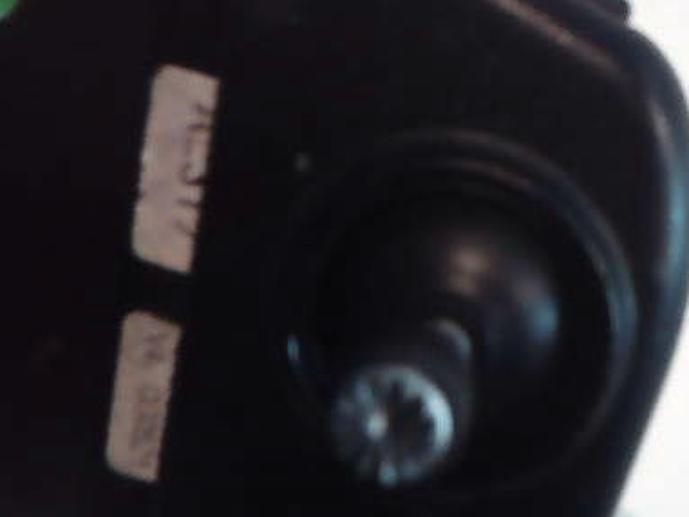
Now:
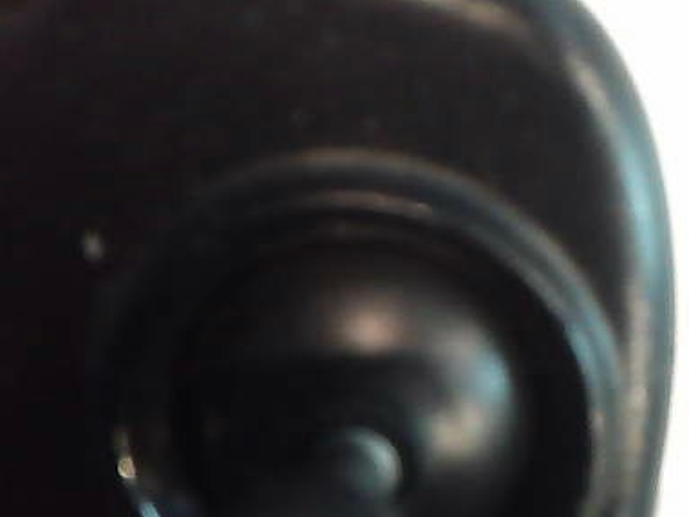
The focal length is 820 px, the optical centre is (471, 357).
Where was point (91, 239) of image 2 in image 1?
[302, 159]
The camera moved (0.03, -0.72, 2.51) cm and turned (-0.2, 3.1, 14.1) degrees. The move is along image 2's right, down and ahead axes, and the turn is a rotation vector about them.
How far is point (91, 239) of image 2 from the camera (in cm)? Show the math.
Match in image 1: (302, 159)
Lens distortion: small
Corrected for the turn = (302, 159) rotated by (0.2, -3.1, -14.1) degrees = (211, 206)
Disparity in x = 211 - 91 = 120 px
Pixels from centre = 211 - 471 = -260 px
Depth = (focal length * move right - pixels from centre * move ahead) / disparity = (820 * 0.03 - (-260) * 2.51) / 120 = (24.6 - (-652.6)) / 120 = 677.2 / 120 = 5.6 cm
